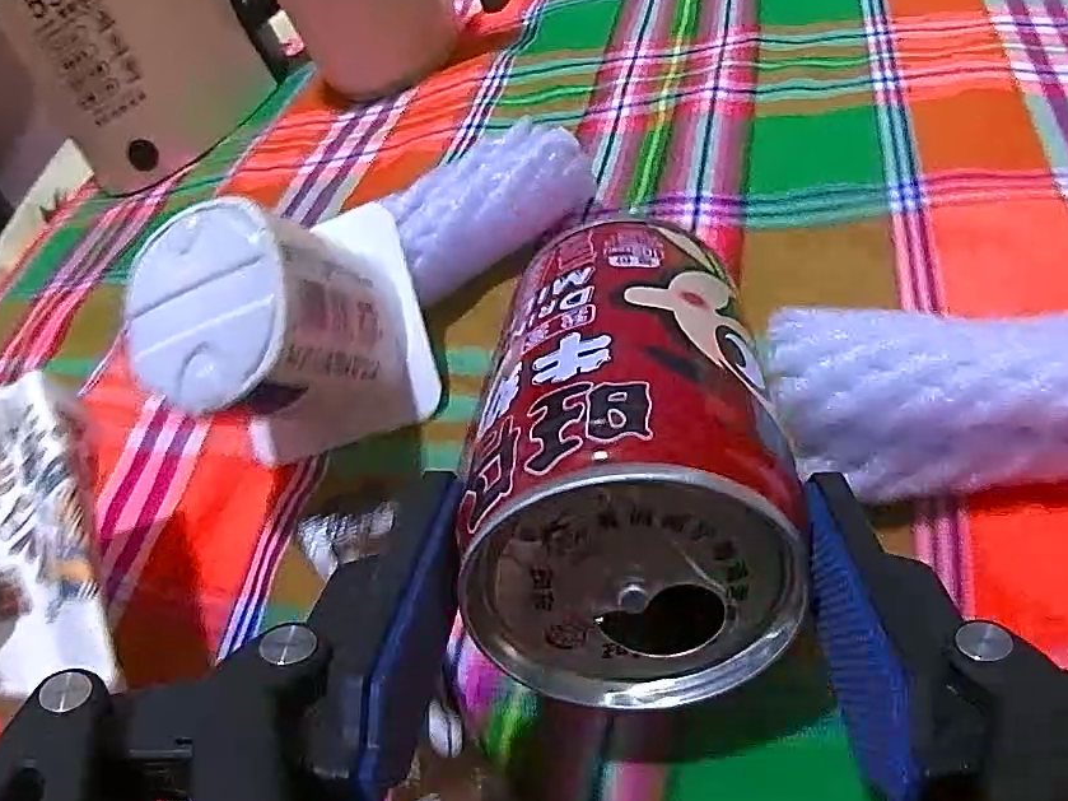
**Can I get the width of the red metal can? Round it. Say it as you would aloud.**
four centimetres

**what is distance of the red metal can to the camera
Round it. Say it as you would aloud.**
nine centimetres

